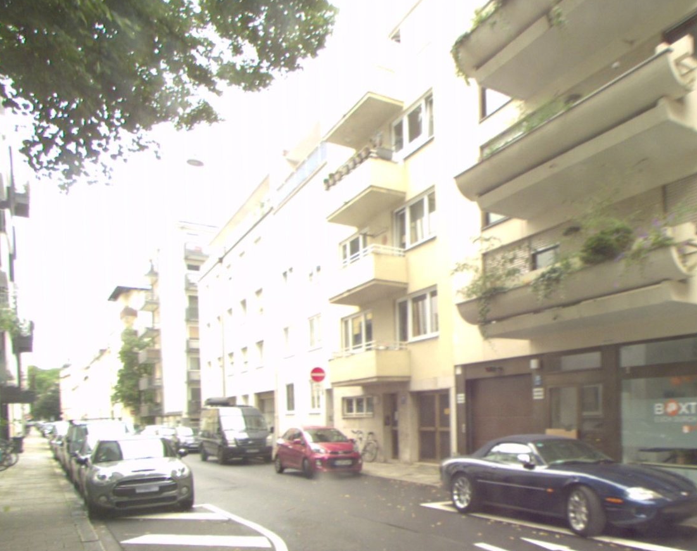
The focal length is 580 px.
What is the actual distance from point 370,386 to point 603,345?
9372 mm

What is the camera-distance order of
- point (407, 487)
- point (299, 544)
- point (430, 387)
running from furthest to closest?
point (430, 387) > point (407, 487) > point (299, 544)

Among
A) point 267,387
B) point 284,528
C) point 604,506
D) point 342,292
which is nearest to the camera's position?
point 604,506

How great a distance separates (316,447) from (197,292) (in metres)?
42.4

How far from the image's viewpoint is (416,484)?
13.8 meters

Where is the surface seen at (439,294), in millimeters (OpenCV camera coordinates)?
(2638, 499, 16559)

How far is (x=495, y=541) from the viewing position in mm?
6840

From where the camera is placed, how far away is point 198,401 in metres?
52.8

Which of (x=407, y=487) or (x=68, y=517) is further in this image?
(x=407, y=487)

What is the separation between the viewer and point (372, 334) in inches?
835

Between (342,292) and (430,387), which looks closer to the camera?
(430,387)

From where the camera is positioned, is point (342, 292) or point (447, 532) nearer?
point (447, 532)

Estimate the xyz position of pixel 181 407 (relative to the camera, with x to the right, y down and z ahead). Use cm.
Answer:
(-1478, 1212, 5519)

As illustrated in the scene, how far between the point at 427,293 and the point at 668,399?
7967mm

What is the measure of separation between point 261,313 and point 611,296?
88.9 feet

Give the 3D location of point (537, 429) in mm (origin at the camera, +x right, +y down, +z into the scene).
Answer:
(4298, 3366, 12293)

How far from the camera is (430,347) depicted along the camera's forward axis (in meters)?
16.8

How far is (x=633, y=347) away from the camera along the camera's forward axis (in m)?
10.2

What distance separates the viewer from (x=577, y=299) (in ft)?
31.5

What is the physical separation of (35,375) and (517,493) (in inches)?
1281

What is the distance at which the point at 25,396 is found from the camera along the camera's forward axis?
3353 cm

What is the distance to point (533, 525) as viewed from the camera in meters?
7.89

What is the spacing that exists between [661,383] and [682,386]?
1.26 ft
